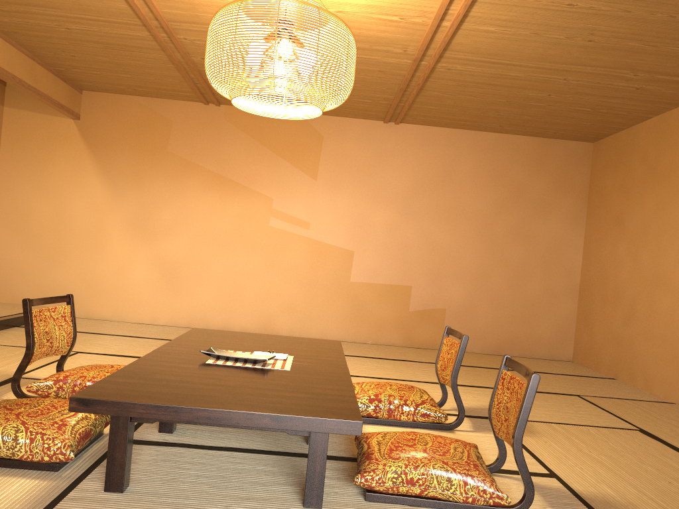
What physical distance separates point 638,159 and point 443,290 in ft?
7.74

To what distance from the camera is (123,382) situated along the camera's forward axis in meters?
2.25

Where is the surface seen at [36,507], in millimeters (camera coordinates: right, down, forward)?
(-992, 791, 1927)

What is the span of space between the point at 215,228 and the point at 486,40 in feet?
11.9

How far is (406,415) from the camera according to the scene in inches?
129

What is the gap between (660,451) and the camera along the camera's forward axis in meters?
3.31

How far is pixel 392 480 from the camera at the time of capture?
86.2 inches

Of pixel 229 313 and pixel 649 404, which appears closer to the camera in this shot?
pixel 649 404

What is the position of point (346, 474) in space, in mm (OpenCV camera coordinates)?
(29, 879, 2477)

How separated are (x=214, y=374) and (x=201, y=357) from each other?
40 cm

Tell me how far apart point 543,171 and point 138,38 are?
445cm

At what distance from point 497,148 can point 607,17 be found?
3.12 meters

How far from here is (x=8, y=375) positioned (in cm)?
364

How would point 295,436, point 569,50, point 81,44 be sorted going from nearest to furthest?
1. point 295,436
2. point 569,50
3. point 81,44

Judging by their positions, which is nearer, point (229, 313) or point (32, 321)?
point (32, 321)

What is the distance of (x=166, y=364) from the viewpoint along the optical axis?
2654 millimetres

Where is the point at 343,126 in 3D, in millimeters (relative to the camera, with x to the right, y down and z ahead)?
(48, -1558, 6572)

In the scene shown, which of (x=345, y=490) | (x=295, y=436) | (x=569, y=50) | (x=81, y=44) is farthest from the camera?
(x=81, y=44)

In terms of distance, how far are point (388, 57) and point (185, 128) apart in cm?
285

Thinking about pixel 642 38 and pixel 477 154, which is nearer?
pixel 642 38

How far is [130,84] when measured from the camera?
19.8 feet

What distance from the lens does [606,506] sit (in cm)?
240

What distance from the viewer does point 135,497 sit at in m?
2.07
